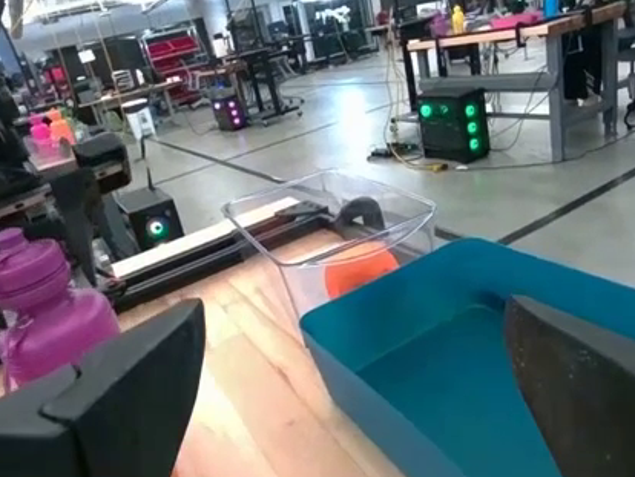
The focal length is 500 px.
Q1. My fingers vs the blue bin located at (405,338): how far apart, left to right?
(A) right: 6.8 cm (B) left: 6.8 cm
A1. A

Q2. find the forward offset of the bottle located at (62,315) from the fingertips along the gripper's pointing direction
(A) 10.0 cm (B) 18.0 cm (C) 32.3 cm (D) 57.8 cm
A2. B

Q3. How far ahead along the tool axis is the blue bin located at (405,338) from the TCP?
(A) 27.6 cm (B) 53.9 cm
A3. A

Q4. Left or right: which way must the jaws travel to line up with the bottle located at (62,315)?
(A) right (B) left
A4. B

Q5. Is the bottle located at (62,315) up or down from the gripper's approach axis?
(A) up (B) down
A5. B

